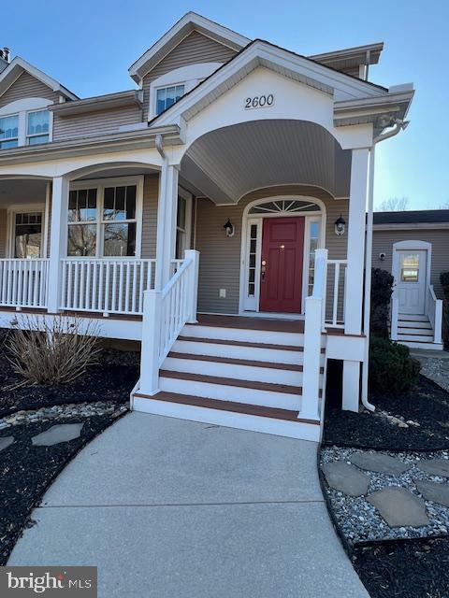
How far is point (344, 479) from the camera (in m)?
2.645
